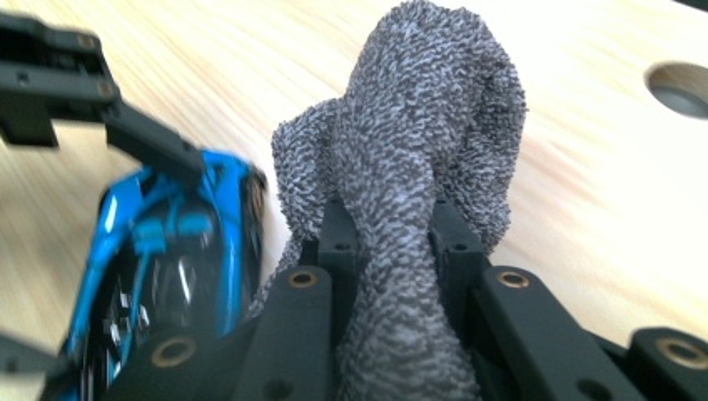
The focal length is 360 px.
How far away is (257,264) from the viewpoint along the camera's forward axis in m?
0.152

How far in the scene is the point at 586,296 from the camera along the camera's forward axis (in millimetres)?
148

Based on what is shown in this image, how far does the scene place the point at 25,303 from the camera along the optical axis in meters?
0.158

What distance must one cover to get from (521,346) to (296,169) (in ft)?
0.228

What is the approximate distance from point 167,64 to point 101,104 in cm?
12.6

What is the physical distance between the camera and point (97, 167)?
7.74 inches

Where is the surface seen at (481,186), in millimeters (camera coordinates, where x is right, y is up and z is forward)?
(34, 4, 96)

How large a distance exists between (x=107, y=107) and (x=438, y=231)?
0.432 ft

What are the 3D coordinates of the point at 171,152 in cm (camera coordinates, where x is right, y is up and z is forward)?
(-7.2, 1.9, 14.4)

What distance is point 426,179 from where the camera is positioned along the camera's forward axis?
0.243ft

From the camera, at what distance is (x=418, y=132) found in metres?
0.077

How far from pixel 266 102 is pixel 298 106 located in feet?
0.066

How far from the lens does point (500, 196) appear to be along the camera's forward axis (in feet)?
0.325

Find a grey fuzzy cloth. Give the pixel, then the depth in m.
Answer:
[418,151], 0.076 m

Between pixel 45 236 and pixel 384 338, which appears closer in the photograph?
pixel 384 338

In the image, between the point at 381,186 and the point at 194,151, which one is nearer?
the point at 381,186

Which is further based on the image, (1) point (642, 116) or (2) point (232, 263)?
(1) point (642, 116)

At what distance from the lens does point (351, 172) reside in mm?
82
